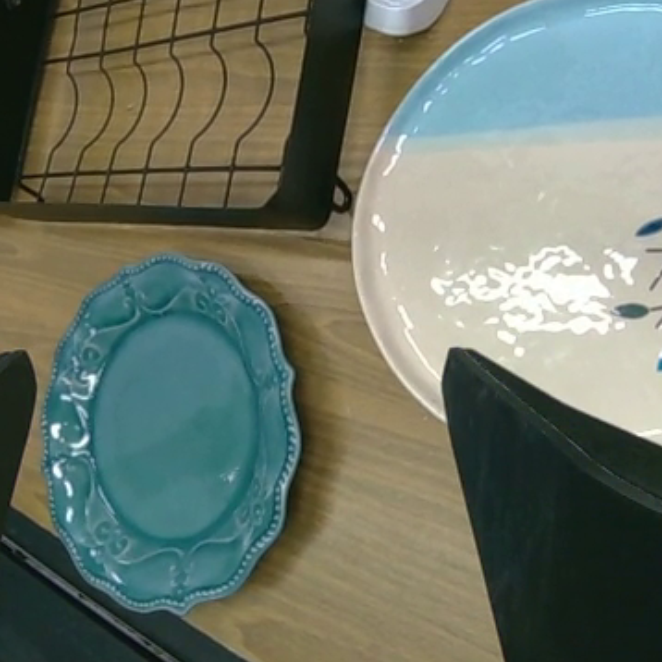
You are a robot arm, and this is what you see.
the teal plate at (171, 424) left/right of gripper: left
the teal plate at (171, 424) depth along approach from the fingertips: 13.0 centimetres
